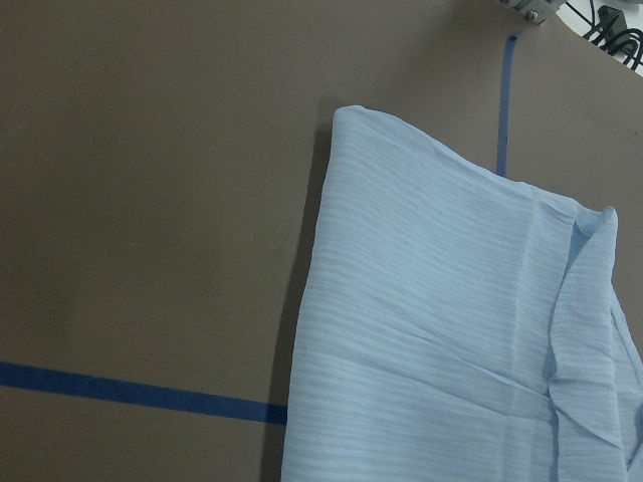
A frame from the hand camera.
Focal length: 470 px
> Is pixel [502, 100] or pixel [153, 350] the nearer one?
pixel [153, 350]
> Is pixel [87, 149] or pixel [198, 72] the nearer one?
pixel [87, 149]
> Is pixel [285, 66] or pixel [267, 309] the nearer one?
pixel [267, 309]
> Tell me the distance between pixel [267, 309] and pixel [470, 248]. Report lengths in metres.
around 0.16 m
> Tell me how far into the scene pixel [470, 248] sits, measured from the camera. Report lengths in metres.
around 0.34 m
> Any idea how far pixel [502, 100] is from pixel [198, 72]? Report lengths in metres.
around 0.26 m
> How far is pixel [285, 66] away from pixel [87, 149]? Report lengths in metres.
around 0.14 m
